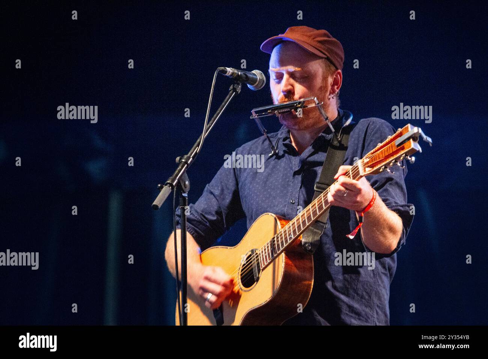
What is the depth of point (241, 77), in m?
2.498
